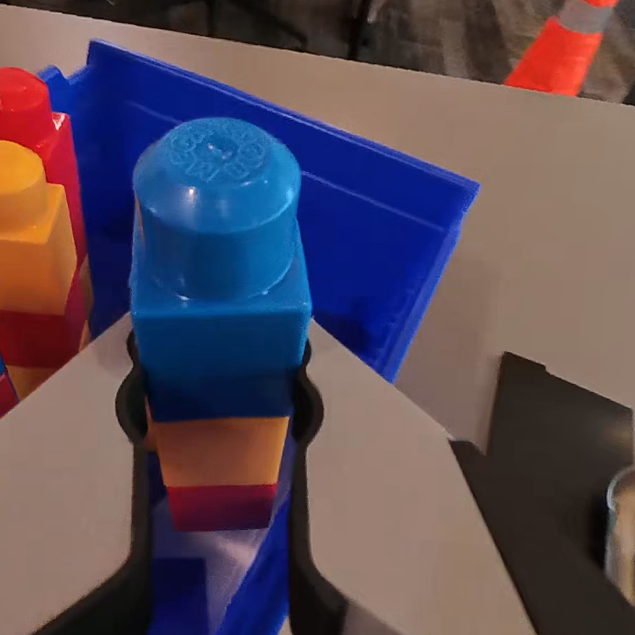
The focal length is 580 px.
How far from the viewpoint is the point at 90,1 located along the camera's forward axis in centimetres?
215.2

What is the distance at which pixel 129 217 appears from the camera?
0.36 m

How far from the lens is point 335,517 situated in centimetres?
7.8

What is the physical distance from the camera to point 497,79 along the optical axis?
2.32 metres

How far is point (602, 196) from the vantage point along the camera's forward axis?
493 millimetres

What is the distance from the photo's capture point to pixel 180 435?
0.13 metres

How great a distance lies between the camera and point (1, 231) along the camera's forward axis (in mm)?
182

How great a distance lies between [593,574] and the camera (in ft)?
0.25

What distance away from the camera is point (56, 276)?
20.0 cm

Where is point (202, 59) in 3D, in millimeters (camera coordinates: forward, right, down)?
(517, -106, -219)
